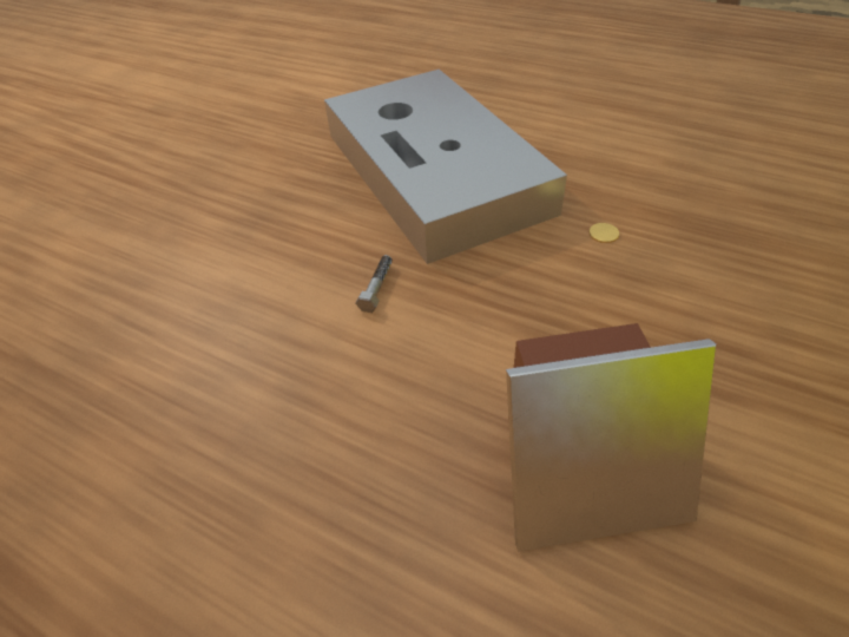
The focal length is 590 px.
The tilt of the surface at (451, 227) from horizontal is 90°.
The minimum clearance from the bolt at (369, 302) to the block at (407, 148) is 2cm.
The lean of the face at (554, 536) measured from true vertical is 23°.
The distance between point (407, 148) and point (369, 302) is 15cm.
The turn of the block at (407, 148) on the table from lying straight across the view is 64°.
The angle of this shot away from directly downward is 43°.
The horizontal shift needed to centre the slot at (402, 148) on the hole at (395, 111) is 6cm.
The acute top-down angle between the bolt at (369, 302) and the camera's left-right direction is 75°.
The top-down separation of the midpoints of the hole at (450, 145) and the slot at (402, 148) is 4cm.
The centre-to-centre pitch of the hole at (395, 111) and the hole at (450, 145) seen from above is 7cm.
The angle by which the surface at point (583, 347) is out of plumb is 90°.
